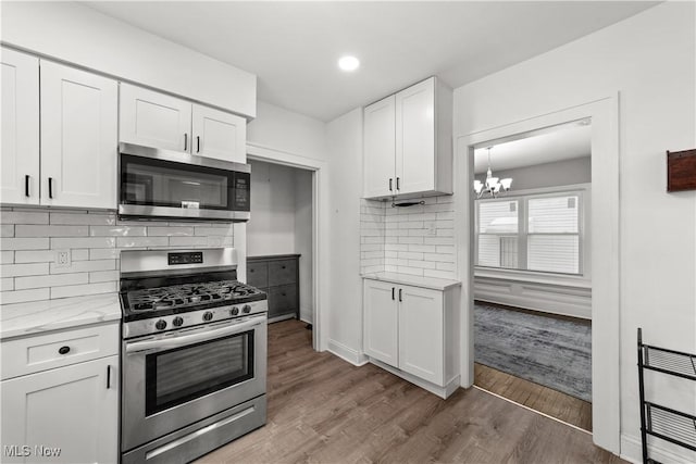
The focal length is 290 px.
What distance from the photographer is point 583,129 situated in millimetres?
3664

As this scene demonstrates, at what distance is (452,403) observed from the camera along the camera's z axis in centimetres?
239

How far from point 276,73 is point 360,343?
272 centimetres

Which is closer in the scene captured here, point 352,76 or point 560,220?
point 352,76

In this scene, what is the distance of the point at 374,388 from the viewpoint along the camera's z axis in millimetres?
2625

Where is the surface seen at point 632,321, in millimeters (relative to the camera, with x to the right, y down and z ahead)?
(1761, 552, 1811)

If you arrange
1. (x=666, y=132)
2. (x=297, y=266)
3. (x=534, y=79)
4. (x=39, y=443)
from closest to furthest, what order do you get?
(x=39, y=443)
(x=666, y=132)
(x=534, y=79)
(x=297, y=266)

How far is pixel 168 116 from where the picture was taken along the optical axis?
206cm

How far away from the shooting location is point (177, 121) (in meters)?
2.11

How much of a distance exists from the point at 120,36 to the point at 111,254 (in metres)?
1.44

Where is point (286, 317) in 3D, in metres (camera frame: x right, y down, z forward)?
(-0.96, 1.34, 4.55)

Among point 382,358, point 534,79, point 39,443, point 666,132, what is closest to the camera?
point 39,443

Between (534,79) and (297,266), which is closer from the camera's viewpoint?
(534,79)

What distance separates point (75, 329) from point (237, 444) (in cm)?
119

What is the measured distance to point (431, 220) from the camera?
294cm

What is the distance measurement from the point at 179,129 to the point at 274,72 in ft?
2.99

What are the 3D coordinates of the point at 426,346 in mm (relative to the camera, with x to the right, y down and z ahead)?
(688, 997, 2553)

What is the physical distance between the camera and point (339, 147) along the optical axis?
3379 mm

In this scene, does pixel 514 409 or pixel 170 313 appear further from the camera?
pixel 514 409

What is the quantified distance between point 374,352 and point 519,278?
3753mm

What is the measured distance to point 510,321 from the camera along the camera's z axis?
4.65 m

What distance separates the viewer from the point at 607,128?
6.19 feet

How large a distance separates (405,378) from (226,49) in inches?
124
